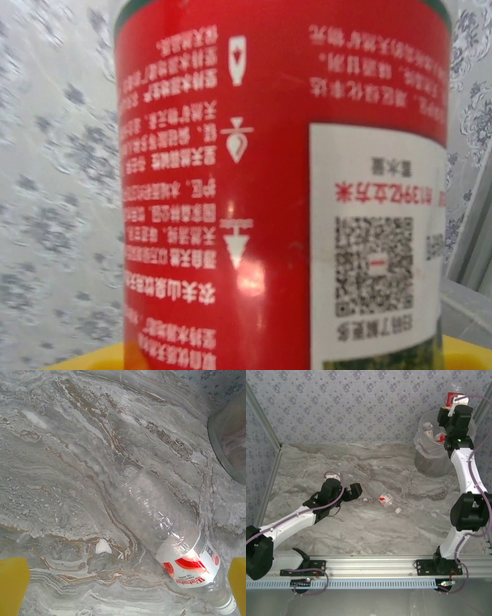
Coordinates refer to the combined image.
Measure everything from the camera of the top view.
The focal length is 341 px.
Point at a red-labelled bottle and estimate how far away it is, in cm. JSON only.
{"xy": [279, 208], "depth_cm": 4.9}
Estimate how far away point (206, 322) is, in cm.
5.0
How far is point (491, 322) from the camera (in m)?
0.216
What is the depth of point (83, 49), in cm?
22.6
